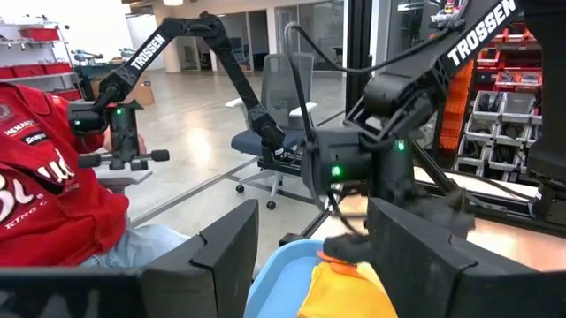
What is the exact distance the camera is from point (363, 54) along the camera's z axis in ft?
1.761

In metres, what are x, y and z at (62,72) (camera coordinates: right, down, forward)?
(-4.258, -1.673, 5.378)

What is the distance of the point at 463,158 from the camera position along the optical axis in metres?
2.009

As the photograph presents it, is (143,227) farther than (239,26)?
No

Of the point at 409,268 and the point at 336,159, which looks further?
the point at 336,159

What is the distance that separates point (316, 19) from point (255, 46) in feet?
4.120

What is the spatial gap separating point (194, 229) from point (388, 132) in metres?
1.841

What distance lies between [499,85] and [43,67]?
270.12 inches

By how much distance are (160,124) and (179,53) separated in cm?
272.4

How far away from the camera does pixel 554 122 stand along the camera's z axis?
41.5cm

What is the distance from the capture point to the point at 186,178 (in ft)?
8.766

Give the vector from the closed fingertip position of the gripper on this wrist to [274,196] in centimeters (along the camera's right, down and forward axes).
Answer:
(-9.2, 27.1, 216.3)

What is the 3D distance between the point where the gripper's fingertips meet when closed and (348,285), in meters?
0.346

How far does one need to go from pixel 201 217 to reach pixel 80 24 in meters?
5.567

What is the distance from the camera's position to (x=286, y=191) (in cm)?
233.9

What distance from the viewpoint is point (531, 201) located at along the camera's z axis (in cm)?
53.2

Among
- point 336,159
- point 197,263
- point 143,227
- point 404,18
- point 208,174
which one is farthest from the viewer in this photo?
point 404,18

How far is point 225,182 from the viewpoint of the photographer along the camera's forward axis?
256.4 centimetres

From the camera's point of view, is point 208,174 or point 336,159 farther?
point 208,174

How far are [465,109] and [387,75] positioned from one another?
7.175 feet

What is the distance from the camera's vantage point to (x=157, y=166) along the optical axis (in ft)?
9.750

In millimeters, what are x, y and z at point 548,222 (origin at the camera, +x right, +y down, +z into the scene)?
(457, 108, 487)

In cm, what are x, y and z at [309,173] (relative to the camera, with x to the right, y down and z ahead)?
(3.0, 1.6, 33.9)

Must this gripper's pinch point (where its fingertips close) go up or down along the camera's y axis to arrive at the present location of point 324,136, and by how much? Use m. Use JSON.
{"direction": "up", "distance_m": 0.045}

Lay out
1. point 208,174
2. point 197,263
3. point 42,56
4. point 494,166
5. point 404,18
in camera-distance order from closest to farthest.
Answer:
point 197,263 < point 494,166 < point 208,174 < point 404,18 < point 42,56

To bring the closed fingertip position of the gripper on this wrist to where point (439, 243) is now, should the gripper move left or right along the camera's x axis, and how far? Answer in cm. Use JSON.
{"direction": "right", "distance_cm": 2.7}

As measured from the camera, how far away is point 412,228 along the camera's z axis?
78mm
